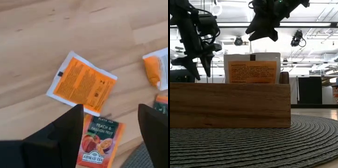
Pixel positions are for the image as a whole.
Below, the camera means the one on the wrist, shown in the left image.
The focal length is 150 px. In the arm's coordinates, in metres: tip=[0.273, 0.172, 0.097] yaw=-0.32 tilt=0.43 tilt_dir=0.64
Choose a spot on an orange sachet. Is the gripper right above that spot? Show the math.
Orange sachet: at (83, 83)
Spot straight below the gripper: (86, 99)
Offset right in the image ≈ -0.004 m
Offset up in the image ≈ 0.023 m
Image right, in the arm's axes = (cos(yaw), sin(yaw)) = (cos(-0.32), sin(-0.32)) = (0.949, -0.315)
Image up, in the arm's axes = (-sin(yaw), cos(yaw)) = (0.315, 0.949)
Move = offset right × image right + offset up × image up = -0.004 × (0.949, -0.315) + 0.023 × (0.315, 0.949) = (0.003, 0.023) m
Target = tip + move = (0.273, 0.172) + (0.003, 0.023) = (0.276, 0.195) m
Length of the move = √(0.003² + 0.023²) = 0.023 m
Lined up (within 0.02 m)? 0.023 ≥ 0.02, so no
